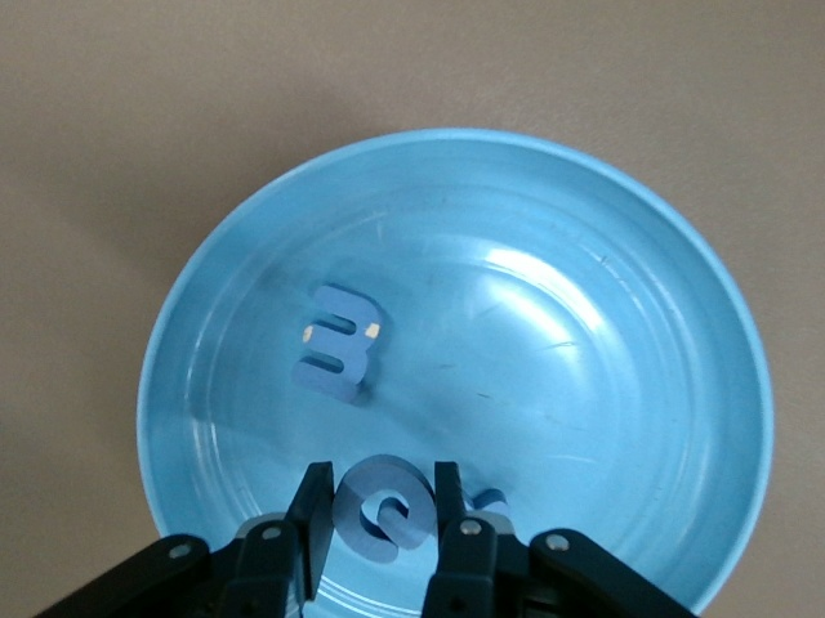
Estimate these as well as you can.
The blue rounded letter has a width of 3.0 centimetres.
